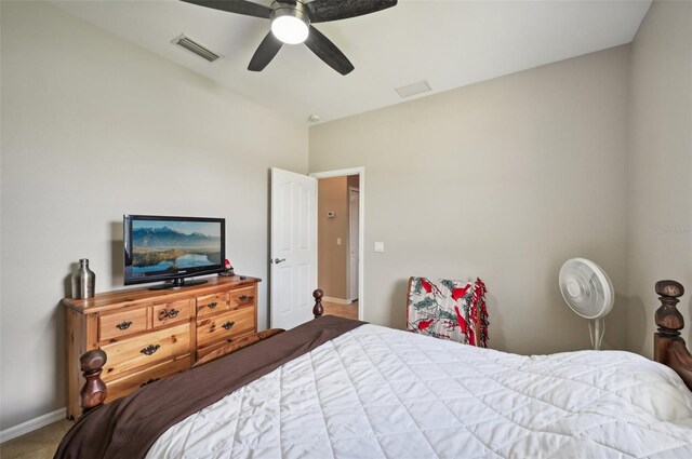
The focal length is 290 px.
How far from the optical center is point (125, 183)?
91.4 inches

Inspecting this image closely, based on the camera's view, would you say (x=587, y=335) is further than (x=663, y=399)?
Yes

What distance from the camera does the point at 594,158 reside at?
238 centimetres

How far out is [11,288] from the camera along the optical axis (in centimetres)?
182

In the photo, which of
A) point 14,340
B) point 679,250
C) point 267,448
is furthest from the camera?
point 14,340

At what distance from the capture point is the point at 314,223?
13.1ft

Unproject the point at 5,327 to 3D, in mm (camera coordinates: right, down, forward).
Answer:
(-2117, 613, 1809)

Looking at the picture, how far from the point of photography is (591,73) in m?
2.39

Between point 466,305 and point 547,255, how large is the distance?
82 cm

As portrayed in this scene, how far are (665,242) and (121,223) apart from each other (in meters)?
3.66

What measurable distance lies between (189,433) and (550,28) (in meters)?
3.13

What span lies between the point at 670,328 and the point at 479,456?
1131 millimetres

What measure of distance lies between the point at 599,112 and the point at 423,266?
1990 mm

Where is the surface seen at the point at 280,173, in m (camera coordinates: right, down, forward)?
(-0.78, -0.67, 3.46)

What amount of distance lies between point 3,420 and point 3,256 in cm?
102

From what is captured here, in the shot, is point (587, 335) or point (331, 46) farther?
point (587, 335)

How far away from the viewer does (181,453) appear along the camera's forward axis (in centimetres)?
81

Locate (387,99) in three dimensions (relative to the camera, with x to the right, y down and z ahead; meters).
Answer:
(0.46, -1.45, 3.24)

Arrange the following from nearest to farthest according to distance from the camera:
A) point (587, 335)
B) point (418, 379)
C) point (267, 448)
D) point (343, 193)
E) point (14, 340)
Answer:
1. point (267, 448)
2. point (418, 379)
3. point (14, 340)
4. point (587, 335)
5. point (343, 193)

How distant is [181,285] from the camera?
2.41m

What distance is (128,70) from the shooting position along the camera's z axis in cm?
232

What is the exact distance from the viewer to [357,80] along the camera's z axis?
2828 mm

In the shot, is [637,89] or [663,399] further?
[637,89]
